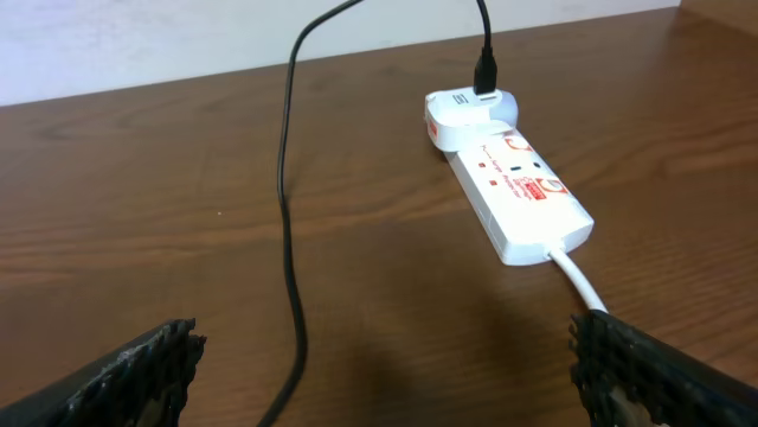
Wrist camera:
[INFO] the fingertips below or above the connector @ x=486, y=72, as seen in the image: Below
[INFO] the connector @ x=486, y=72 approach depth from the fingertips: 24.3 centimetres
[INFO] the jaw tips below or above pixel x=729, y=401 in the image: Above
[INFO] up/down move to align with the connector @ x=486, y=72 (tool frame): 4.6 centimetres up
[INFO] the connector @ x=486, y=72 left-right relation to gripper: Right
